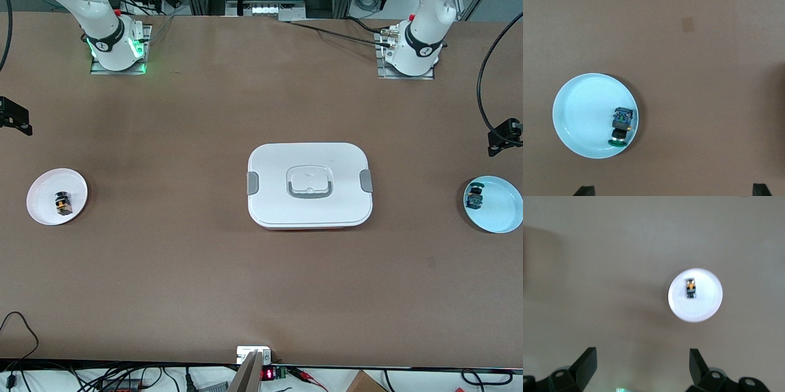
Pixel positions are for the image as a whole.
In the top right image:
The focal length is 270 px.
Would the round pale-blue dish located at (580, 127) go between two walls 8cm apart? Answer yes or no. no
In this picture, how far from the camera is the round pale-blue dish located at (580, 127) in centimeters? 57.8
